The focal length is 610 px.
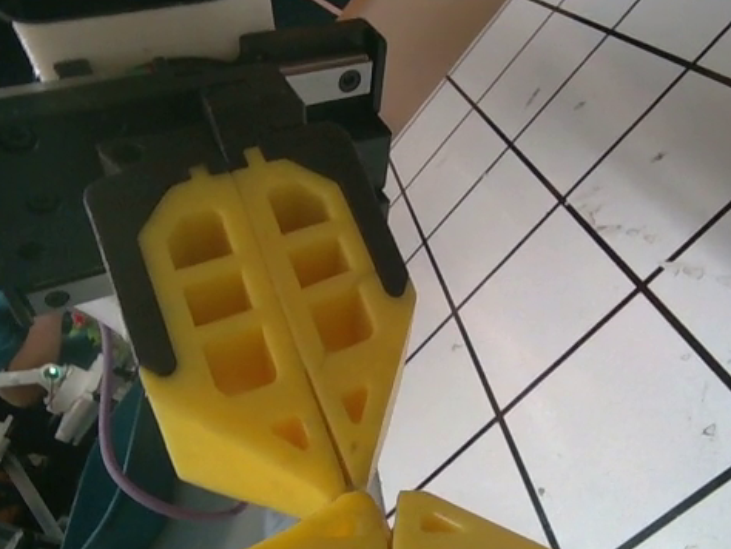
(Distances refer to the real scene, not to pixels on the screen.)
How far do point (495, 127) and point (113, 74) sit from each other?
0.410 metres

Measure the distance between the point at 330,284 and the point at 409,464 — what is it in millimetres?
286

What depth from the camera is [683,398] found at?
0.245m

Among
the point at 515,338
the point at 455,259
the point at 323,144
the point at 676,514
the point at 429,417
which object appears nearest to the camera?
the point at 323,144

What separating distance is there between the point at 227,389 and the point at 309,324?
0.017m

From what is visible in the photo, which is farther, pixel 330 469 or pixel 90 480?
pixel 90 480

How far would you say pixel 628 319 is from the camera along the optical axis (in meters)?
0.289

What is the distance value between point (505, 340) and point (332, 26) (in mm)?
245

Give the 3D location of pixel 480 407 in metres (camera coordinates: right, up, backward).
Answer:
(0.065, -0.076, -0.343)

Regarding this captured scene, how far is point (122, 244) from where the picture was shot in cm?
10.3

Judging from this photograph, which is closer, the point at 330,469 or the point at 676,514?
the point at 330,469

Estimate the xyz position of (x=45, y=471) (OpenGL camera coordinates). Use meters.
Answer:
(-1.796, -1.103, -3.368)

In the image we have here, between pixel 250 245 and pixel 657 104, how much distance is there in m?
0.319

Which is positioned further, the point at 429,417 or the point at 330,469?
the point at 429,417

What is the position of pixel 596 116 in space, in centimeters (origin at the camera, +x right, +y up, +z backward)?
(14.7, 10.1, -39.1)

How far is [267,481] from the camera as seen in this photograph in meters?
0.100

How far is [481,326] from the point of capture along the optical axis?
37.9 centimetres

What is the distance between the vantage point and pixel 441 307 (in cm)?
42.8

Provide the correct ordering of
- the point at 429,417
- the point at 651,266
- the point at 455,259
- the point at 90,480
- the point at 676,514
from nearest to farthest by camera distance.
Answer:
the point at 676,514 < the point at 651,266 < the point at 429,417 < the point at 455,259 < the point at 90,480

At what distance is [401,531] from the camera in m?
0.075

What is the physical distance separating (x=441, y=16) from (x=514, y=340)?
43.8 cm

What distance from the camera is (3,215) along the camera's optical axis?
12.4cm

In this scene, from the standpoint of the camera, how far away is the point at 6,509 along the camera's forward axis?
3.310 metres
